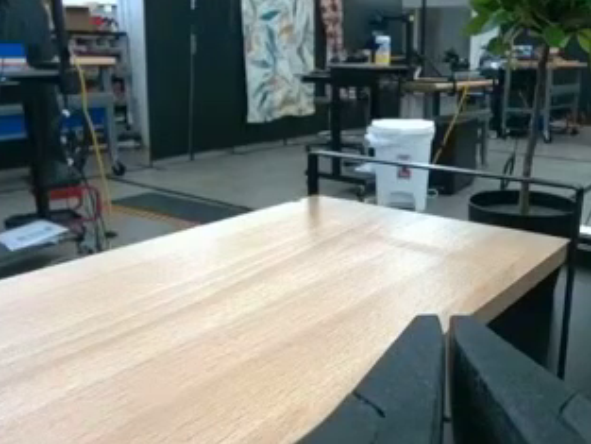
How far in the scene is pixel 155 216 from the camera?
12.871 feet

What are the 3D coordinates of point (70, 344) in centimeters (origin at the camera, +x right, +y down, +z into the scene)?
(-8.0, 4.5, 23.6)

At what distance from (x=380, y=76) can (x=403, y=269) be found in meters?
4.199

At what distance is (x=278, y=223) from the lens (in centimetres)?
38.9

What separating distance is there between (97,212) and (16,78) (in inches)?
34.76

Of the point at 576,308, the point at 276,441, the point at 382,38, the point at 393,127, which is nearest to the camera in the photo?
the point at 276,441

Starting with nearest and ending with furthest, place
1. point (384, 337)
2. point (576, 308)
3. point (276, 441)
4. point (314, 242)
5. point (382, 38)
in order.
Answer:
1. point (276, 441)
2. point (384, 337)
3. point (314, 242)
4. point (576, 308)
5. point (382, 38)

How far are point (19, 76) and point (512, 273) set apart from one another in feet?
10.084

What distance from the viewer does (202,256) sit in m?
0.333

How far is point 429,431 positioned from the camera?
0.207 ft

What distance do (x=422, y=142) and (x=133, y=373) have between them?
385.1 centimetres

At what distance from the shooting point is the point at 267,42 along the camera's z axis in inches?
231.35

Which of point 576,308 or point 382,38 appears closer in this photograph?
point 576,308

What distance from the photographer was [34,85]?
3.187 meters

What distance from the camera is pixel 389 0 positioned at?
14.888 feet

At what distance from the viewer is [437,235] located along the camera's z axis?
1.170ft

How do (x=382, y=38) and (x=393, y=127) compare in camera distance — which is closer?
(x=393, y=127)

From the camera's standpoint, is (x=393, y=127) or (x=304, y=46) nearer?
(x=393, y=127)

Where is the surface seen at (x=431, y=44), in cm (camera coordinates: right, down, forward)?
(112.0, -145.3, 492.2)

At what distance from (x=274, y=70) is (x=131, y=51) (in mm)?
1313

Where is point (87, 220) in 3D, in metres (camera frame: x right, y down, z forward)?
(-1.128, -0.008, 3.597)

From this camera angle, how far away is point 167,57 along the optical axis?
5371 millimetres

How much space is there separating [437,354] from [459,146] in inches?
175.85
